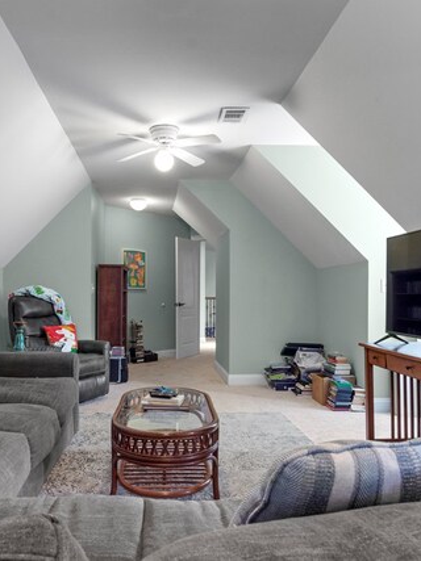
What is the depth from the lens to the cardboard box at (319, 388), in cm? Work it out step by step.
Opposite edges: (321, 374), (318, 403)
Real size across the view ≈ 29.6 cm
Apparent size = √((321 − 318)² + (403 − 374)²) = 29 px
Focal length ≈ 440 px
Depth = focal length × real size ÷ apparent size = 440 × 29.6 ÷ 29 = 449.1 cm
